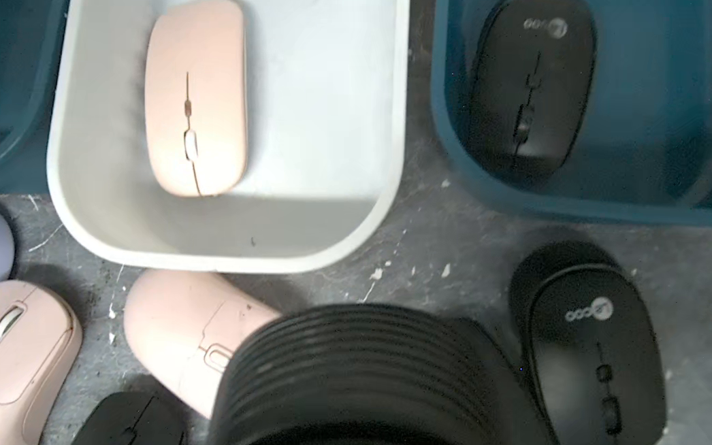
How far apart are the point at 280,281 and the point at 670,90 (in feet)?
0.750

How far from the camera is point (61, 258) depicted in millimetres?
274

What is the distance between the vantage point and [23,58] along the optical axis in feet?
0.969

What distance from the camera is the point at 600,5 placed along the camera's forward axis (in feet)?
0.832

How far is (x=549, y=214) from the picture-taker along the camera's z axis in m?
0.183

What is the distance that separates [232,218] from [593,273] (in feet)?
0.619

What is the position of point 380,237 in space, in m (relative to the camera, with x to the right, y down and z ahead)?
(0.014, 0.008, 0.250)

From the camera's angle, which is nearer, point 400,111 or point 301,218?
point 400,111

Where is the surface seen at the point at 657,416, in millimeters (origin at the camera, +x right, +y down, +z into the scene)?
(137, 83, 201)

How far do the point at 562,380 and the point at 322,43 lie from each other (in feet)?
0.688

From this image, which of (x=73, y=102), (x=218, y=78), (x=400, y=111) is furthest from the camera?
(x=218, y=78)

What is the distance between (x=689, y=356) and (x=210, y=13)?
0.997 feet

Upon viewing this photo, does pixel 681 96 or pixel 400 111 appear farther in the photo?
pixel 681 96

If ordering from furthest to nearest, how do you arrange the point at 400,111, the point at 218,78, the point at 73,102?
the point at 218,78, the point at 73,102, the point at 400,111

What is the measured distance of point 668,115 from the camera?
0.777ft

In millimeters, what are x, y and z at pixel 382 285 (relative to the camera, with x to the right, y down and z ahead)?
(15, 32, 246)

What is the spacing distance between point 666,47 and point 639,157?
5.9 cm

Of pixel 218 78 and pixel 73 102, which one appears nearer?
pixel 73 102

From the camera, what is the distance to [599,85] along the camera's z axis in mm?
246

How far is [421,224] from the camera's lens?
0.249m

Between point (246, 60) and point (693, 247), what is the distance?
0.262 m

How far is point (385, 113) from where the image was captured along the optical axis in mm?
257

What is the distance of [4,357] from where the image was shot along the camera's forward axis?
0.234 meters
